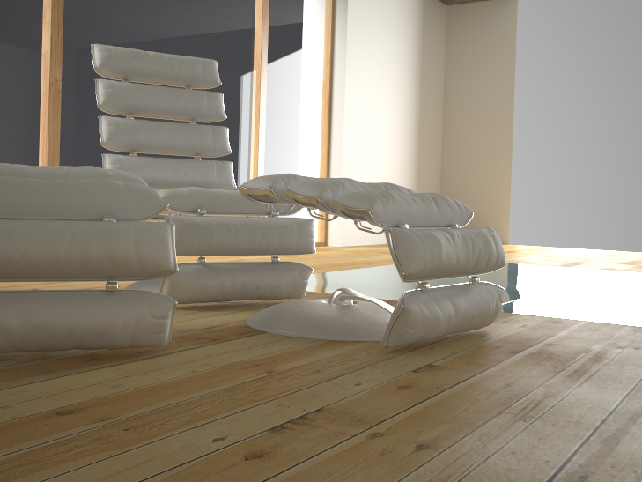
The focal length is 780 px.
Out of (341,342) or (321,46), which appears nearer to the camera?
(341,342)

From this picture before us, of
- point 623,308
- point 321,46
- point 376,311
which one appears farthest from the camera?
point 321,46

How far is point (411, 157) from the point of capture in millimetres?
7548

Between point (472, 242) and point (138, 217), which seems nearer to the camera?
point (138, 217)

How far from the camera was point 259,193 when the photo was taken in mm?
2137

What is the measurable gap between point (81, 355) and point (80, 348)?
40 mm

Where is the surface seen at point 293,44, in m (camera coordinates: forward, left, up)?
(5.94, 0.21, 1.51)

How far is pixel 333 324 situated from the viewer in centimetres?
210

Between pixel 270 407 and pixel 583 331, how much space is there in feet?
4.35

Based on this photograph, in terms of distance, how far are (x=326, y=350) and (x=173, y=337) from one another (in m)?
0.40

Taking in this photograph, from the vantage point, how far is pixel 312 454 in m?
1.12

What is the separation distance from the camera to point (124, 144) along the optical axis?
301cm

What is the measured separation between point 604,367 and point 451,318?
38cm

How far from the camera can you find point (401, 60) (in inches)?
285

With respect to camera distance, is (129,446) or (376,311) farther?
(376,311)

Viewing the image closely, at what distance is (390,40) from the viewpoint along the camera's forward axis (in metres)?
7.03

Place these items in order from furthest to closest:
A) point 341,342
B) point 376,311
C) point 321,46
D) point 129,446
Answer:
point 321,46 → point 376,311 → point 341,342 → point 129,446

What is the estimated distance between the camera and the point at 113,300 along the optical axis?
5.61ft

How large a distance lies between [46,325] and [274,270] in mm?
1129

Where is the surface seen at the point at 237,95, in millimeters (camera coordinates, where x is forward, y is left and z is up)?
(5367, 581, 1009)

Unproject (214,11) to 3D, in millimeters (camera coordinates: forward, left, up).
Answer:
(5102, 706, 1524)

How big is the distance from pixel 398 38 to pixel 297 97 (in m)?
1.63

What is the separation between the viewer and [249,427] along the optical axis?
4.05 ft
